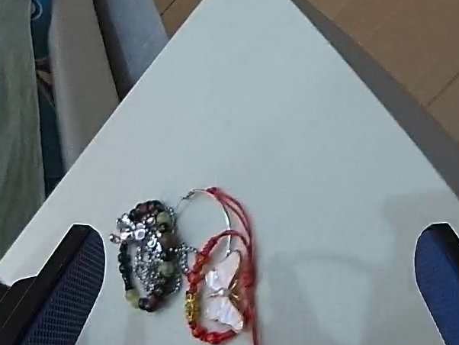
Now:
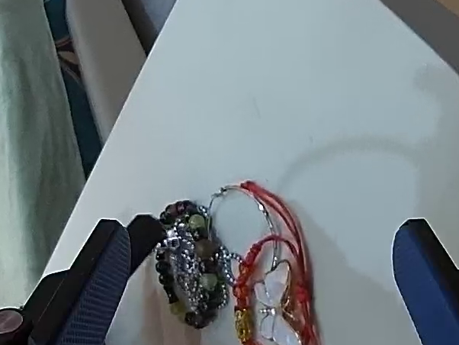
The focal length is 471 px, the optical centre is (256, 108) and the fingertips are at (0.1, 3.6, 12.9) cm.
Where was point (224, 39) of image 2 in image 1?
[208, 73]
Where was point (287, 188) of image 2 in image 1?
[245, 194]
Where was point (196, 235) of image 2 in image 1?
[161, 229]
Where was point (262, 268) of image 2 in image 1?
[216, 258]
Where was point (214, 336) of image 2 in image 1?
[163, 318]
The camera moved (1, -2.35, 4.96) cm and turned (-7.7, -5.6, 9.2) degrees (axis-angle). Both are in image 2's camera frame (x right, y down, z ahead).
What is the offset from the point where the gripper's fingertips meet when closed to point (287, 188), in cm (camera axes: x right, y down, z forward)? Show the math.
Match in image 1: (245, 194)
Lens distortion: small
Without the rotation = (245, 194) rotated by (7.7, 5.6, -9.2) degrees = (300, 127)
Shift in y = 127 - 188 = -61 px
Pixels from centre = 127 - 108 = 19 px
Depth = (focal length × move down - pixels from centre × move ahead) / shift = (471 × (-2.35) - 19 × 4.96) / (-61) = (-1106.85 - 94.24) / (-61) = -1201.09 / (-61) = 19.7 cm
Right of the camera = (x - centre x) × depth / focal length = (287 - 256) × 19.7 / 471 = 1.3 cm
Down from the camera = (y - centre y) × depth / focal length = (188 - 108) × 19.7 / 471 = 3.3 cm
Offset = (right, down, depth) - fingertips = (1.3, 3.3, 19.7) - (0.1, 3.6, 12.9) = (1.2, -0.3, 6.8) cm
Between the fingers? no
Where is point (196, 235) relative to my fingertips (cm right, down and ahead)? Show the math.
Match in image 1: (161, 229)
Lens distortion: small
Without the rotation = (161, 229) rotated by (7.7, 5.6, -9.2) degrees = (225, 172)
Shift in y = 172 - 235 = -63 px
Pixels from centre = 172 - 108 = 64 px
Depth = (focal length × move down - pixels from centre × move ahead) / shift = (471 × (-2.35) - 64 × 4.96) / (-63) = (-1106.85 - 317.44) / (-63) = -1424.29 / (-63) = 22.6 cm
Right of the camera ≈ -3.0 cm
Down from the camera ≈ 6.3 cm
Offset = (right, down, depth) - fingertips = (-3.0, 6.3, 22.6) - (0.1, 3.6, 12.9) = (-3.1, 2.7, 9.7) cm
Between the fingers? no
